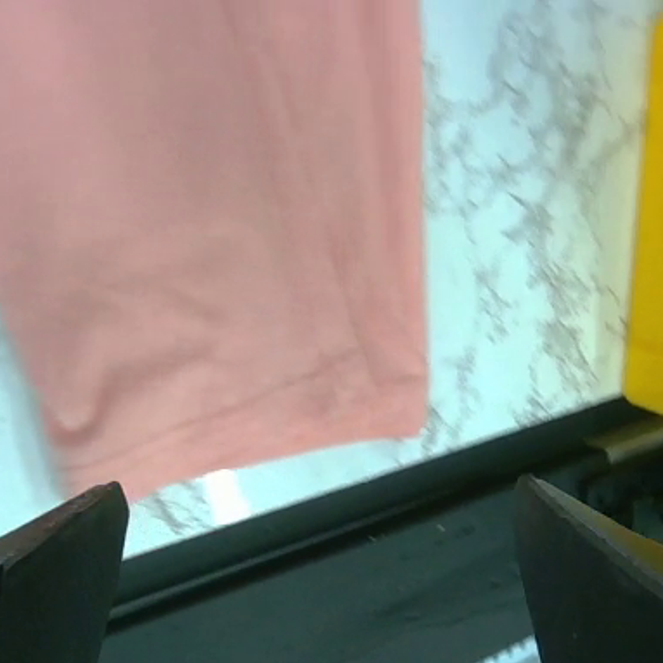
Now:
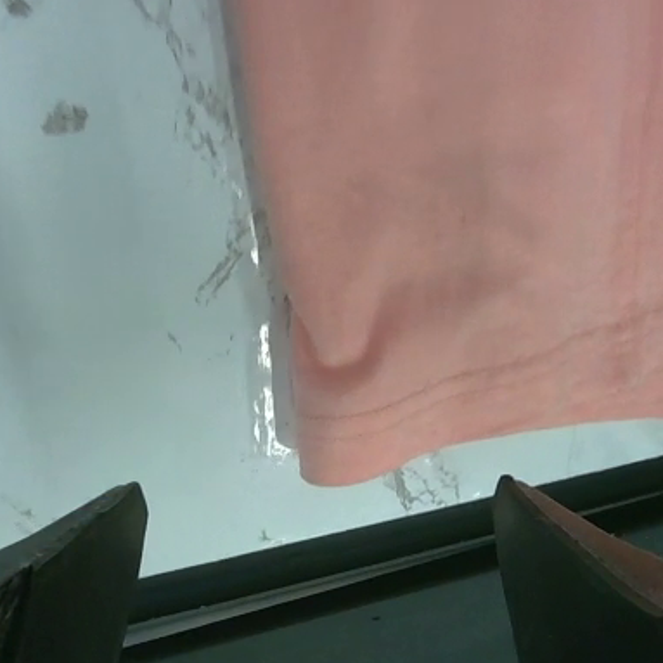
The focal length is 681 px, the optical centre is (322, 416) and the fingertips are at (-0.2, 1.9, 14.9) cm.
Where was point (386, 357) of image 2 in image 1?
[112, 418]
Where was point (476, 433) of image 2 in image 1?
[207, 467]
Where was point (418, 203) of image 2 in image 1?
[119, 306]
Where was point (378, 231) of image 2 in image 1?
[91, 330]
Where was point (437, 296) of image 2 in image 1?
[146, 370]
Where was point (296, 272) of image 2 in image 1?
[32, 366]
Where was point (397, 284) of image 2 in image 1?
[112, 365]
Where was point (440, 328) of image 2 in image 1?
[153, 392]
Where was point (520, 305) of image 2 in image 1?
[219, 368]
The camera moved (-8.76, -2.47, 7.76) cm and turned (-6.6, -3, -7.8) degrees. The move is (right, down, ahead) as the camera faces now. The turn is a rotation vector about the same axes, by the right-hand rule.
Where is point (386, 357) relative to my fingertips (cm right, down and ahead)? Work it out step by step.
In image 1: (112, 418)
Lens distortion: small
With the camera's turn undone = (112, 418) rotated by (6.6, 3, 7.8) degrees = (156, 314)
Disparity in x = 156 − 386 = -230 px
Pixels from centre = 156 − 322 = -166 px
Depth = (focal length × move right − pixels from centre × move ahead) / disparity = (681 × (-8.76) − (-166) × 7.76) / (-230) = (-5965.56 − (-1288.16)) / (-230) = -4677.4 / (-230) = 20.3 cm
Right of the camera = (x − centre x) × depth / focal length = (386 − 322) × 20.3 / 681 = 1.9 cm
Down from the camera = (y − centre y) × depth / focal length = (357 − 416) × 20.3 / 681 = -1.8 cm
From the fingertips = (right, down, depth) − fingertips = (1.9, -1.8, 20.3) − (-0.2, 1.9, 14.9) = (2.1, -3.7, 5.4) cm
Between the fingers? no
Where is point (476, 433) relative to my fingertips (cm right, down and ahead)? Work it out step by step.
In image 1: (207, 467)
Lens distortion: small
With the camera's turn undone = (207, 467) rotated by (6.6, 3, 7.8) degrees = (243, 375)
Disparity in x = 243 − 476 = -233 px
Pixels from centre = 243 − 322 = -79 px
Depth = (focal length × move right − pixels from centre × move ahead) / disparity = (681 × (-8.76) − (-79) × 7.76) / (-233) = (-5965.56 − (-613.04)) / (-233) = -5352.52 / (-233) = 23.0 cm
Right of the camera = (x − centre x) × depth / focal length = (476 − 322) × 23.0 / 681 = 5.2 cm
Down from the camera = (y − centre y) × depth / focal length = (433 − 416) × 23.0 / 681 = 0.6 cm
From the fingertips = (right, down, depth) − fingertips = (5.2, 0.6, 23.0) − (-0.2, 1.9, 14.9) = (5.4, -1.3, 8.1) cm
Between the fingers? no
